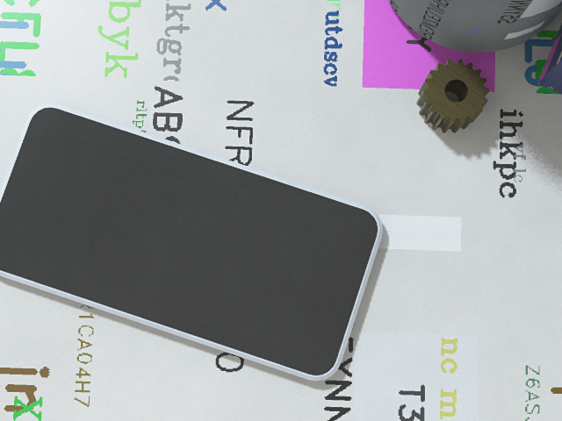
<question>camera to the spot at pixel [47, 263] distance pls
(in inches) A rough figure will do.</question>
<answer>16 inches.</answer>
<question>camera to the phone near [185, 241] distance pls
(in inches) A rough figure will do.</question>
<answer>16 inches.</answer>
<question>camera to the gear near [461, 88] distance pls
(in inches) A rough figure will do.</question>
<answer>16 inches.</answer>
<question>camera to the spot at pixel [409, 71] distance pls
(in inches) A rough figure will do.</question>
<answer>16 inches.</answer>
<question>camera to the spot at pixel [125, 225] distance pls
(in inches) A rough figure will do.</question>
<answer>16 inches.</answer>
<question>camera to the spot at pixel [48, 130] distance pls
(in inches) A rough figure will do.</question>
<answer>16 inches.</answer>
<question>Depth estimate for the spot at pixel [315, 308], please. (in inches) A rough figure will do.</question>
<answer>16 inches.</answer>
